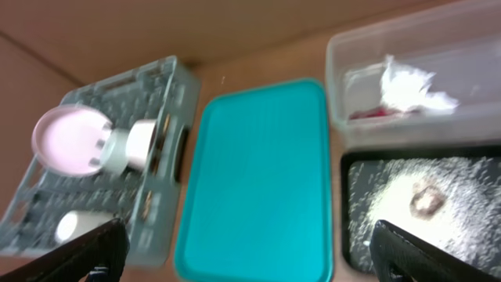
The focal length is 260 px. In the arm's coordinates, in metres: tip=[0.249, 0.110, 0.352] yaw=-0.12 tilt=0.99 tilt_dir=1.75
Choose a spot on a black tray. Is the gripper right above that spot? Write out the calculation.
Black tray: pixel (475, 152)
Going straight down, the gripper lands at: (344, 267)
Offset right in the picture ≈ 0.208 m
Offset up in the picture ≈ 0.148 m
Picture right, in the arm's axes = (cos(yaw), sin(yaw)) = (cos(-0.12), sin(-0.12)) = (0.993, -0.120)
Picture up, in the arm's axes = (-sin(yaw), cos(yaw)) = (0.120, 0.993)
Move = offset right * picture right + offset up * picture up = 0.208 * (0.993, -0.120) + 0.148 * (0.120, 0.993) = (0.224, 0.122) m
New position = tip + move = (0.249, 0.110) + (0.224, 0.122) = (0.473, 0.232) m
Distance to move = sqrt(0.224^2 + 0.122^2) = 0.255 m
Lined up (within 0.02 m)? 0.255 >= 0.02, so no
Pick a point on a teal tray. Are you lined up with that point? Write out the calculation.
Teal tray: pixel (254, 237)
Going straight down, the gripper lands at: (344, 267)
Offset right in the picture ≈ -0.149 m
Offset up in the picture ≈ 0.050 m
Picture right, in the arm's axes = (cos(yaw), sin(yaw)) = (cos(-0.12), sin(-0.12)) = (0.993, -0.120)
Picture up, in the arm's axes = (-sin(yaw), cos(yaw)) = (0.120, 0.993)
Move = offset right * picture right + offset up * picture up = -0.149 * (0.993, -0.120) + 0.050 * (0.120, 0.993) = (-0.142, 0.068) m
New position = tip + move = (0.249, 0.110) + (-0.142, 0.068) = (0.107, 0.178) m
Distance to move = sqrt((-0.142)^2 + 0.068^2) = 0.157 m
Lined up (within 0.02 m)? 0.157 >= 0.02, so no
